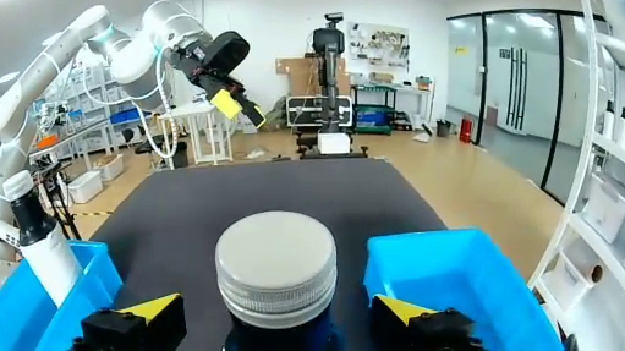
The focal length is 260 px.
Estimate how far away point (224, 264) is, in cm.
7.1
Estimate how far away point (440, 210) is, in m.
1.84
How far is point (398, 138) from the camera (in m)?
3.45
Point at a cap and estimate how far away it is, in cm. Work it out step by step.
Location: (274, 256)
Edges: (217, 270), (335, 270)
Size in pixels = 335 - 217 = 118 px
True size ≈ 3.4 cm
Distance from the camera = focal length * true size / size in pixels = 260 * 3.4 / 118 = 7.5 cm
